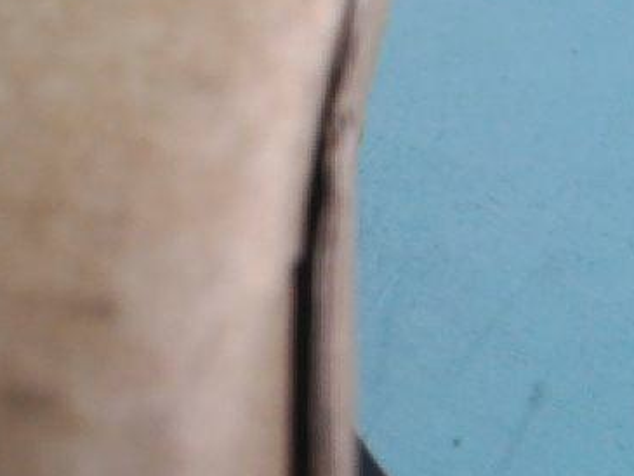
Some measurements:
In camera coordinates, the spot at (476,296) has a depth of 34.8 centimeters.
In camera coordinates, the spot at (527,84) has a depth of 36.7 centimeters.
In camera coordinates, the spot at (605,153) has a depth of 37.0 centimeters.
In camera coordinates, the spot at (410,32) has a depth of 35.9 centimeters.
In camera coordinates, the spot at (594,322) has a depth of 35.7 centimeters.
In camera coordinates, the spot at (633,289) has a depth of 36.3 centimeters.
